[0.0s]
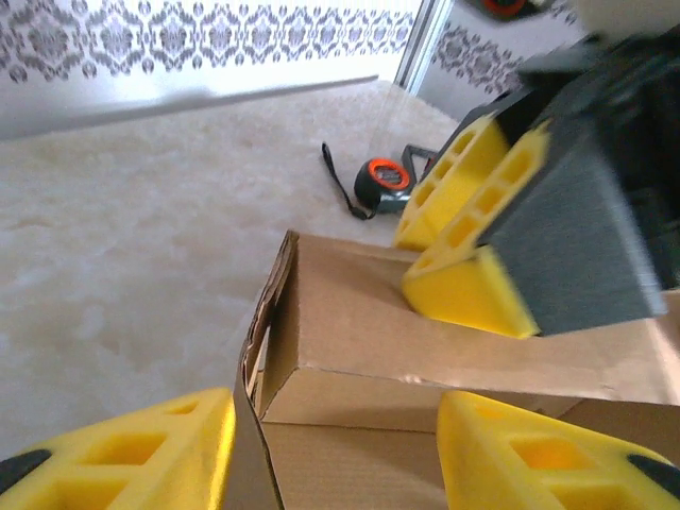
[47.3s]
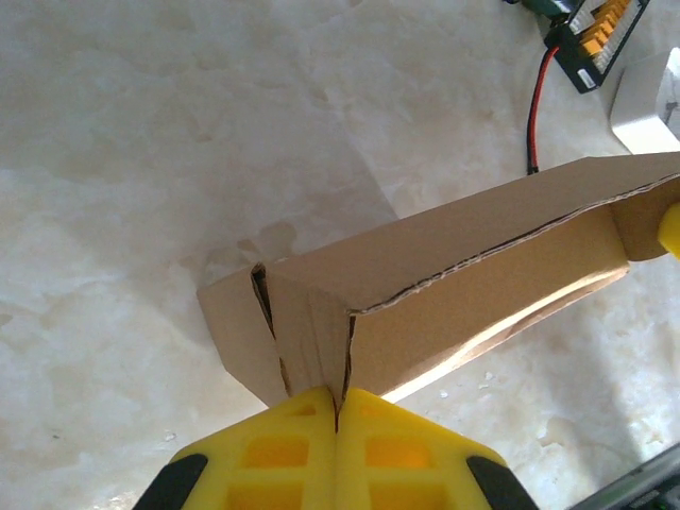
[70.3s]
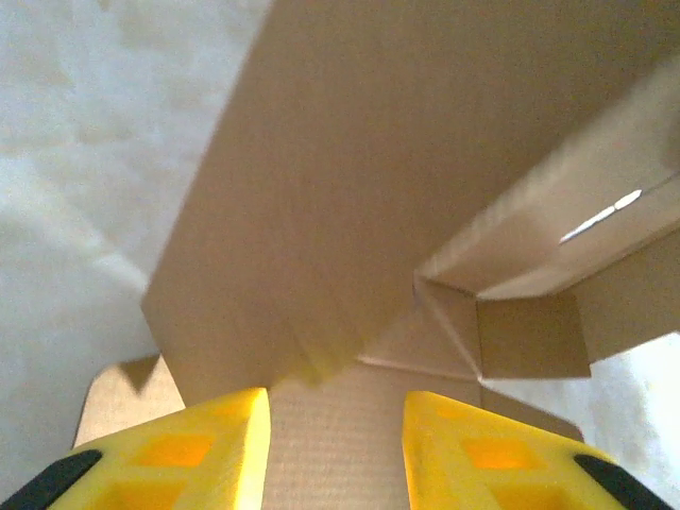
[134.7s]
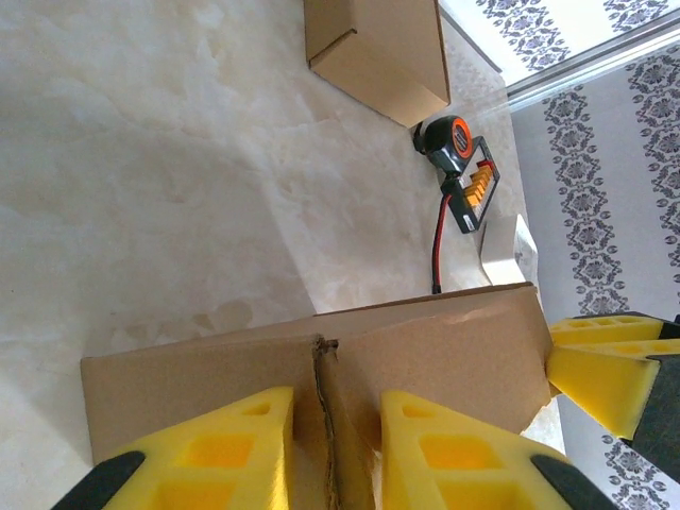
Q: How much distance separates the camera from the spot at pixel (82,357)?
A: 18.8 cm
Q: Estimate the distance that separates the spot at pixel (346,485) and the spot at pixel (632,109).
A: 82.8 cm
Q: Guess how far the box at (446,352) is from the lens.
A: 12.7 cm
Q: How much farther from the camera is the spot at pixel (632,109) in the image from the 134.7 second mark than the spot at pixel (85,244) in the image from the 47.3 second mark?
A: 45.7 cm
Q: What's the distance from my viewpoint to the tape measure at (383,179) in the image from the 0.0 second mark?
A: 41.2 cm
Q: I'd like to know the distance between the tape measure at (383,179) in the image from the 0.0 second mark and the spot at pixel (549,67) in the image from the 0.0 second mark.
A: 27.8 cm
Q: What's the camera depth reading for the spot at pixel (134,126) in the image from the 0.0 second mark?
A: 43.0 cm
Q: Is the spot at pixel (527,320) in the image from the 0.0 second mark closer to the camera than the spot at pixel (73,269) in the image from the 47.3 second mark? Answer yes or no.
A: yes
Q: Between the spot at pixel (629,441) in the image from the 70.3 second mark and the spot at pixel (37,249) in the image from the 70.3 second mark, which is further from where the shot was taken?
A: the spot at pixel (629,441) in the image from the 70.3 second mark
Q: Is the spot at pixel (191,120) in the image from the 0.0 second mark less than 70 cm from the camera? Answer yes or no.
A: yes
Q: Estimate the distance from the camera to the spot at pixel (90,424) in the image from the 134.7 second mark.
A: 18.1 cm
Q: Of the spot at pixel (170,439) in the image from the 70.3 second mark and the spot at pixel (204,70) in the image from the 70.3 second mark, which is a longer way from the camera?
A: the spot at pixel (204,70) in the image from the 70.3 second mark
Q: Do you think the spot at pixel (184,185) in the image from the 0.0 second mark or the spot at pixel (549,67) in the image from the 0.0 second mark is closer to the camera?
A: the spot at pixel (549,67) in the image from the 0.0 second mark
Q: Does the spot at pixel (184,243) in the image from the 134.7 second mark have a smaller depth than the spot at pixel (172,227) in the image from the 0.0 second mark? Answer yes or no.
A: yes
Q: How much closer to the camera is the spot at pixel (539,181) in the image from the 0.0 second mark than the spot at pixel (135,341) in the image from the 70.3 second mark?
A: 3.9 cm
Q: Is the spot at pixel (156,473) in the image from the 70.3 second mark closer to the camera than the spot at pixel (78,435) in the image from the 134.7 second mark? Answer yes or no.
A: yes
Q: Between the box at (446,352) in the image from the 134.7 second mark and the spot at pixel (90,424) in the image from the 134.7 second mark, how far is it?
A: 15.7 cm
